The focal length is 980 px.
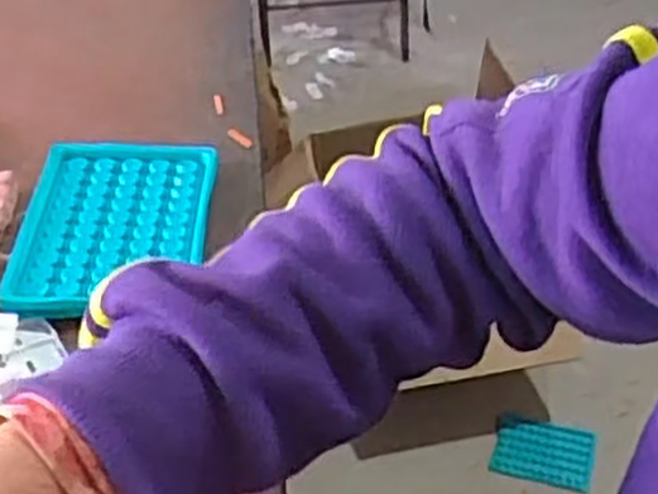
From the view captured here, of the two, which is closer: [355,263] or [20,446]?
[20,446]

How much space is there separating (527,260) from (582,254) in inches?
1.05

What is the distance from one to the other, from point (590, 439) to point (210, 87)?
85.4 centimetres

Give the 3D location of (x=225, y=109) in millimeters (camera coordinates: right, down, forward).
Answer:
(-67, -89, 633)

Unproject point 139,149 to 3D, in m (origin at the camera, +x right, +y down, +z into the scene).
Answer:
(-0.112, -0.058, 0.583)

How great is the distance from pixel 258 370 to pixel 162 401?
0.035 metres

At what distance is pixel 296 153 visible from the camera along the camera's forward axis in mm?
1548

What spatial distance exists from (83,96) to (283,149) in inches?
36.59

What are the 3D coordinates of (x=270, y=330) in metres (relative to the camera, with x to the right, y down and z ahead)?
(-0.019, 0.028, 0.325)

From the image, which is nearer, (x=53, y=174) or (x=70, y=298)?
(x=70, y=298)

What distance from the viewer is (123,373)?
29.9cm

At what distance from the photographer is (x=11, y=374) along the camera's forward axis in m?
0.463

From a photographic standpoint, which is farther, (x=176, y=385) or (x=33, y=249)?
(x=33, y=249)

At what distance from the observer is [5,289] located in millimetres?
500

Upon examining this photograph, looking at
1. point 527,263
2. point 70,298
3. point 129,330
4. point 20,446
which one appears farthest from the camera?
point 70,298

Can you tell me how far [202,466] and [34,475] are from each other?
2.44 inches

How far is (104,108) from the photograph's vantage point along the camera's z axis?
65.0 cm

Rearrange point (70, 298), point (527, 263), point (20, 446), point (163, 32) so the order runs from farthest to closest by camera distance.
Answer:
point (163, 32), point (70, 298), point (527, 263), point (20, 446)

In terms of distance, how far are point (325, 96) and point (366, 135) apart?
15.41 inches

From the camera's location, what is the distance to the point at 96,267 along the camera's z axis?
1.690ft

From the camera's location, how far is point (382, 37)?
2.197 m

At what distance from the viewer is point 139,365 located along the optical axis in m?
0.303

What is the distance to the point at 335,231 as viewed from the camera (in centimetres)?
35.7
